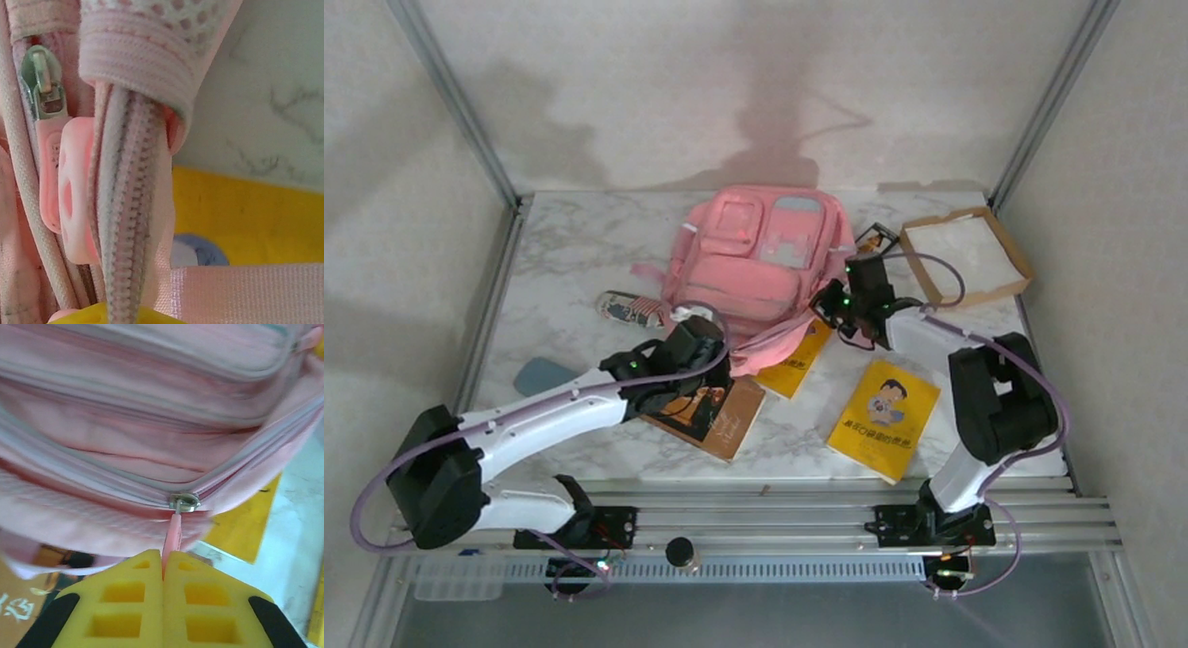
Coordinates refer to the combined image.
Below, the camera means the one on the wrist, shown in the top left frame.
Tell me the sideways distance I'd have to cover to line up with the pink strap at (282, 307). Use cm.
right by 5.6

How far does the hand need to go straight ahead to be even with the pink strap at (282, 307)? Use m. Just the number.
0.020

